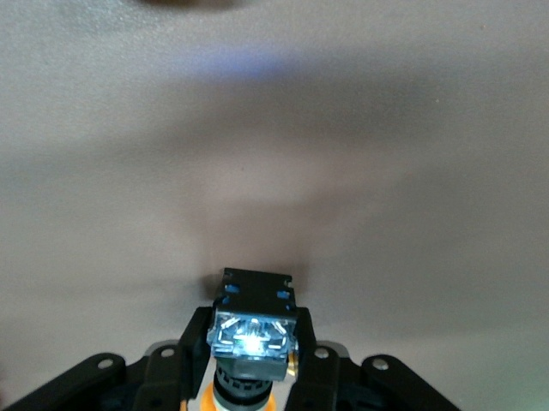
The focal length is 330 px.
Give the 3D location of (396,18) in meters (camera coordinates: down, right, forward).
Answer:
(-0.064, 0.041, 0.111)

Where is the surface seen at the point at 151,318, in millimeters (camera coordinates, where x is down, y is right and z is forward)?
(55, -61, 162)

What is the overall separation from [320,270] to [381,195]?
4.4 cm

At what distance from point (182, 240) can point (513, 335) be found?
18.1 cm

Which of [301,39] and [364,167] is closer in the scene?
[301,39]

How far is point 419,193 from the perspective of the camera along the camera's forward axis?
0.140 meters

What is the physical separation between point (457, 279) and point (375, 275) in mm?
42

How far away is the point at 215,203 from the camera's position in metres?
0.137

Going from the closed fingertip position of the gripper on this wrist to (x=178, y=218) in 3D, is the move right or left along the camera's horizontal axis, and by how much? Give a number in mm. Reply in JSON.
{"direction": "left", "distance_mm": 30}

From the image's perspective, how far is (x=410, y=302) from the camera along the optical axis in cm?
16.5

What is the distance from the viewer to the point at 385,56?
116mm

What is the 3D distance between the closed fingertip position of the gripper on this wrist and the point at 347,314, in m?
0.047

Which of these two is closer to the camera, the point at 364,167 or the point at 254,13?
the point at 254,13

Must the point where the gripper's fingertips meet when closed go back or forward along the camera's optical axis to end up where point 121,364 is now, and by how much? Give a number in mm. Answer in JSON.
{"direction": "back", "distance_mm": 55}

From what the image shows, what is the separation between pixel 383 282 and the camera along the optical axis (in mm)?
159

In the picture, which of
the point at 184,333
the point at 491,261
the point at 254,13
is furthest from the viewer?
the point at 491,261

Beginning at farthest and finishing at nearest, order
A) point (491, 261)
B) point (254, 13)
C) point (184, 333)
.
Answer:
point (491, 261), point (184, 333), point (254, 13)

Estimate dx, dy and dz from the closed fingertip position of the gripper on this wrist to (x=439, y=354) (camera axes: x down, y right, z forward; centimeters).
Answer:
(2.3, 10.1, 1.9)

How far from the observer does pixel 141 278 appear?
5.98 inches

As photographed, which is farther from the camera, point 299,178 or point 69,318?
point 69,318

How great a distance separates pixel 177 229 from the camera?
14.2 centimetres

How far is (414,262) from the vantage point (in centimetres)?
15.5

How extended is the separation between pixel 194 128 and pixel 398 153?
0.080 m

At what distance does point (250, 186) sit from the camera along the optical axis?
135 millimetres

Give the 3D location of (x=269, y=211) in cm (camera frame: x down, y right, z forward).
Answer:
(0.2, -0.3, 14.0)

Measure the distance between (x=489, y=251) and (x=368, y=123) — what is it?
0.088 m

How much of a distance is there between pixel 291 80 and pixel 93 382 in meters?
0.117
